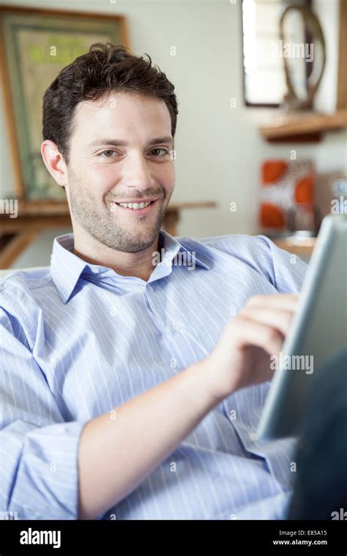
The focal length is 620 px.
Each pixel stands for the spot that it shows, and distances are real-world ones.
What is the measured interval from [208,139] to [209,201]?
0.93 ft

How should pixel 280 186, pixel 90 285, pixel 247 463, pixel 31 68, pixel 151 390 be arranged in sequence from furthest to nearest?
pixel 280 186, pixel 31 68, pixel 90 285, pixel 247 463, pixel 151 390

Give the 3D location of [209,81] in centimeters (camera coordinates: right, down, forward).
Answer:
(16, -89, 279)

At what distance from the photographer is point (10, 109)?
2.41m

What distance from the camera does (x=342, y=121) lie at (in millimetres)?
2533

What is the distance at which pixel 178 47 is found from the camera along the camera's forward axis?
272 cm

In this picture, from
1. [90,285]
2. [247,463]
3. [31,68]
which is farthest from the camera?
[31,68]

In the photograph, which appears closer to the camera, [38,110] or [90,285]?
[90,285]

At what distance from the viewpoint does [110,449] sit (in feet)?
2.06

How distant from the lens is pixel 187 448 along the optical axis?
2.40 feet

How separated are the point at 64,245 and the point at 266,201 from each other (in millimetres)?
1990

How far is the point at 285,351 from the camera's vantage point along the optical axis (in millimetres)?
469

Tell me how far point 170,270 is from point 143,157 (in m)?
0.18

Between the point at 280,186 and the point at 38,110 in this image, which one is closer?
the point at 38,110

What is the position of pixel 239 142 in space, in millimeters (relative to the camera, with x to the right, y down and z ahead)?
(314, -642, 2928)

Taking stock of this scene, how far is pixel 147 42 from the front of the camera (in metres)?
2.66

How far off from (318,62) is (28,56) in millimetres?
1268

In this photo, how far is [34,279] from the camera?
96cm

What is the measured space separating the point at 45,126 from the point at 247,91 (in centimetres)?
203

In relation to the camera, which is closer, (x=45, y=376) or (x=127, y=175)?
(x=45, y=376)

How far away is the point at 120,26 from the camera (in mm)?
2574

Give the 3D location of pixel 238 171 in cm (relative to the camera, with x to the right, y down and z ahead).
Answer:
(31, -50, 294)

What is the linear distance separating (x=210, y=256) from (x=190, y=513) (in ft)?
1.48
